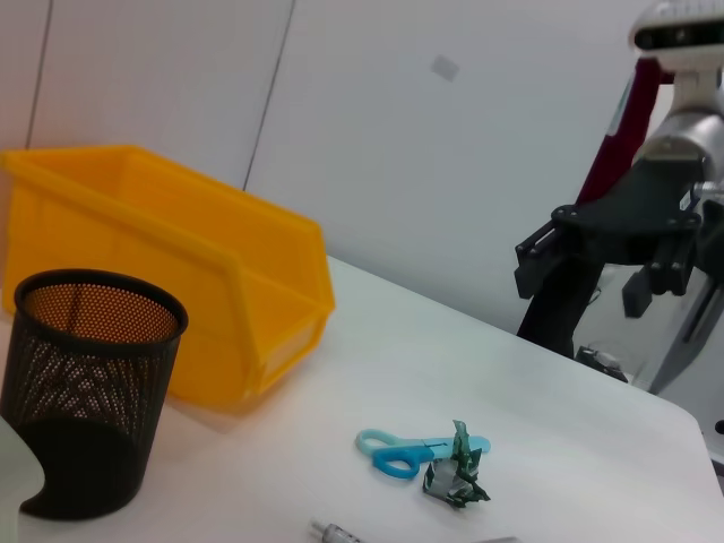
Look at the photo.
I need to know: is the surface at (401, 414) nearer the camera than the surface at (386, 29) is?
yes
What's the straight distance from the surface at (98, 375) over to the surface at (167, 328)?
approx 5.9 cm
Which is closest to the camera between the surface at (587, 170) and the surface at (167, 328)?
The surface at (167, 328), by the look of it.
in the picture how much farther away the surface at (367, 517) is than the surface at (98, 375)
Roughly 10.1 cm.
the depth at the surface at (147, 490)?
Somewhere near 38.7 cm.
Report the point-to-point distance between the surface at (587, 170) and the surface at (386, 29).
Around 28.2 cm.
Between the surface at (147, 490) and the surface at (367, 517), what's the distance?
About 13.1 cm.
